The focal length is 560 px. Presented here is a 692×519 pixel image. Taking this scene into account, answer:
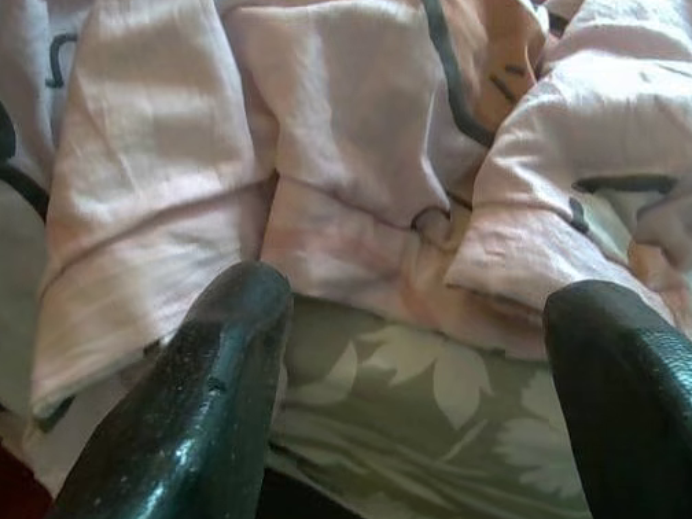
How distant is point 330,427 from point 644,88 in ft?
0.861

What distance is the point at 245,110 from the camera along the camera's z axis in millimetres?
248

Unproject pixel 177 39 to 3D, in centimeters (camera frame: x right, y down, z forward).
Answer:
(-7.1, -9.3, 23.8)

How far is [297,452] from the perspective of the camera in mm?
397

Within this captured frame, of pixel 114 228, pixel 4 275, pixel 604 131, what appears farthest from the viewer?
pixel 4 275

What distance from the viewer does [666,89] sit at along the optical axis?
0.882 ft

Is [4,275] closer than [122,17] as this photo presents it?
No

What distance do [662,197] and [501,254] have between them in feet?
0.310

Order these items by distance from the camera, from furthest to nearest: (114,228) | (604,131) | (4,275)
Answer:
(4,275), (604,131), (114,228)

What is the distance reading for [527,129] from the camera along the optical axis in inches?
10.58

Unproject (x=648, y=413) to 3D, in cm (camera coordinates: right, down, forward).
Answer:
(3.6, 1.9, 6.4)

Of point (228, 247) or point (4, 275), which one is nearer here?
point (228, 247)

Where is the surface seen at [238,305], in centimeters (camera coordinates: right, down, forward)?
(-1.6, 0.7, 8.3)

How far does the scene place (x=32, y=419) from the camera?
0.218m

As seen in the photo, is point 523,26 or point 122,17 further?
point 523,26

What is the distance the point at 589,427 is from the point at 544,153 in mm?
211

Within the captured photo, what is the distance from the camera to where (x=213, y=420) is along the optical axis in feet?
0.201

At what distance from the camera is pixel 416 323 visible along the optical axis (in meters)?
0.299

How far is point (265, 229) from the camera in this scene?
0.856 ft

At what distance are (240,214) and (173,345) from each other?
180 millimetres

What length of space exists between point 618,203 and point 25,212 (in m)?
0.309

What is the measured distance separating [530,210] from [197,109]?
0.508 ft

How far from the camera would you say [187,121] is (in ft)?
0.772
